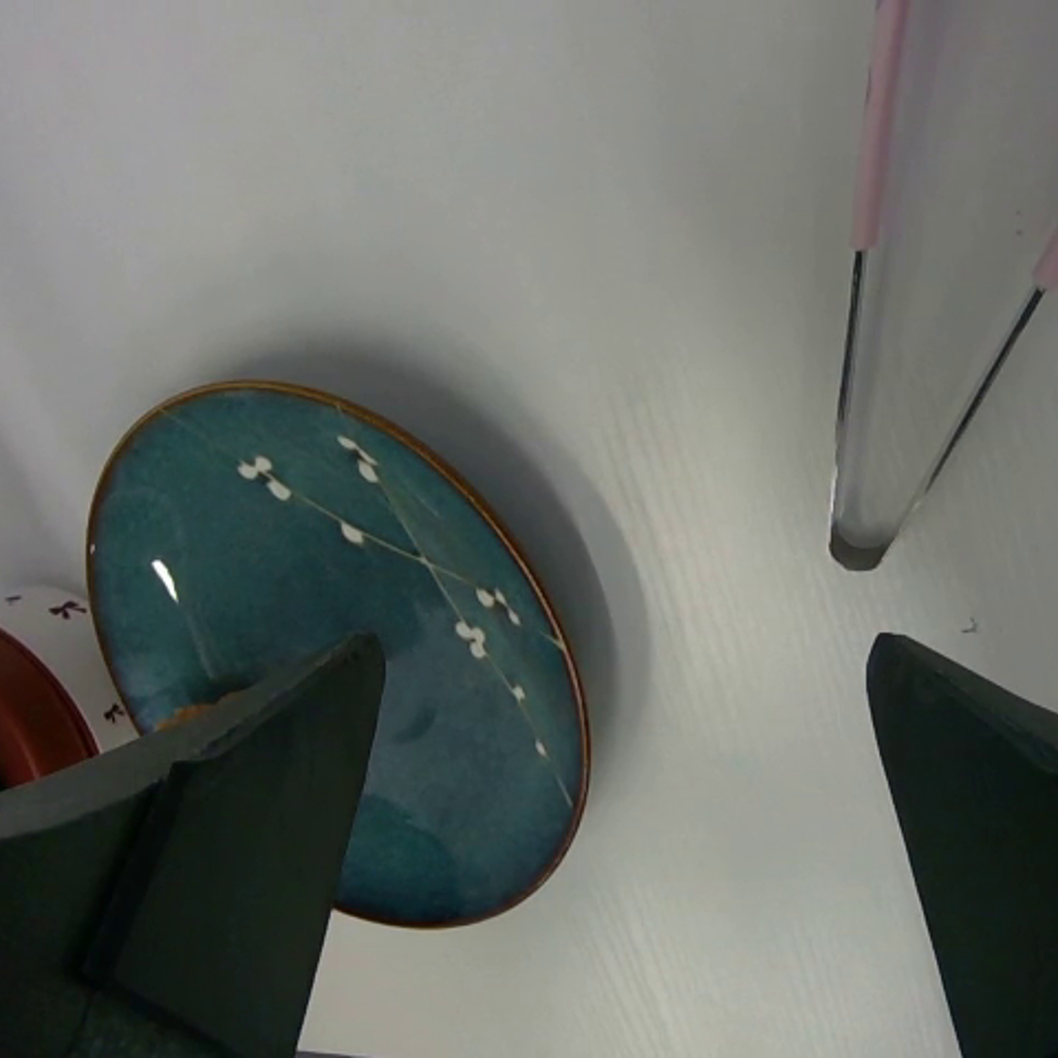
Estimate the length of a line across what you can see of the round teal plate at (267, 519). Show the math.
True span ≈ 20.7 cm
Opposite edges: (121, 441), (568, 844)
Apparent span = √((568 − 121)² + (844 − 441)²) = 602 px
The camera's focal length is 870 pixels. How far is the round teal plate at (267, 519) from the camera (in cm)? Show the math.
Distance from the camera = focal length × true span ÷ apparent span = 870 × 20.7 ÷ 602 = 29.9 cm
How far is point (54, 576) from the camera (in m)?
0.383
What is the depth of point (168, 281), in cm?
30.1
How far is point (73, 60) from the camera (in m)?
0.284
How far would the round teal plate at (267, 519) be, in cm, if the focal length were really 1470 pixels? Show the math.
Distance from the camera = focal length × true span ÷ apparent span = 1470 × 20.7 ÷ 602 = 50.5 cm
